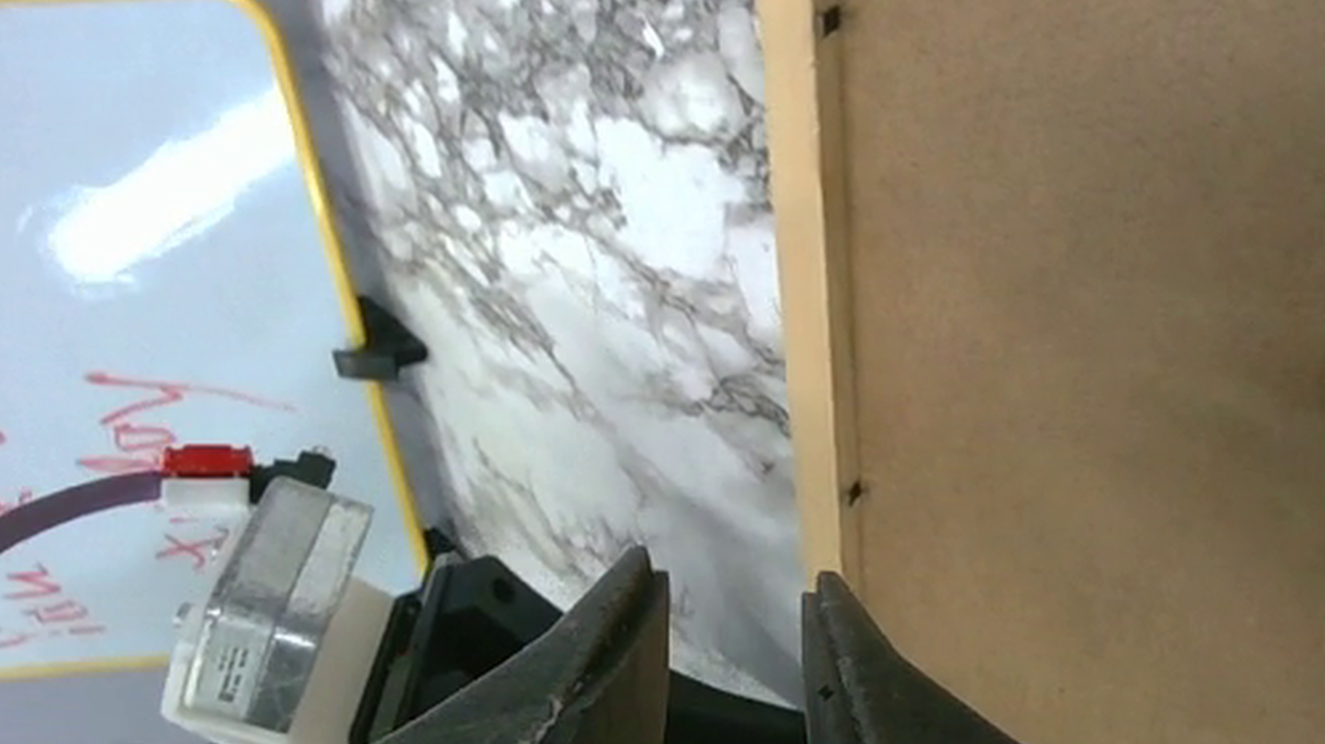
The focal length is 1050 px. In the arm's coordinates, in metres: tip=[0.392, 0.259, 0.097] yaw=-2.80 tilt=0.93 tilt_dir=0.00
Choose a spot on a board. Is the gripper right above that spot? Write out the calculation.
Board: pixel (136, 296)
Going straight down, the gripper lands at: (1058, 412)
Offset right in the picture ≈ -0.423 m
Offset up in the picture ≈ -0.098 m, after correcting for the viewing angle (in raw pixels, the point is above the landing spot)
Picture right, in the arm's axes = (cos(yaw), sin(yaw)) = (cos(-2.80), sin(-2.80)) = (-0.942, -0.335)
Picture up, in the arm's axes = (-sin(yaw), cos(yaw)) = (0.335, -0.942)
Move = offset right × picture right + offset up × picture up = -0.423 × (-0.942, -0.335) + (-0.098) × (0.335, -0.942) = (0.366, 0.234) m
New position = tip + move = (0.392, 0.259) + (0.366, 0.234) = (0.758, 0.493) m
Length of the move = √(0.366² + 0.234²) = 0.434 m
Lined up (within 0.02 m)? 0.434 ≥ 0.02, so no
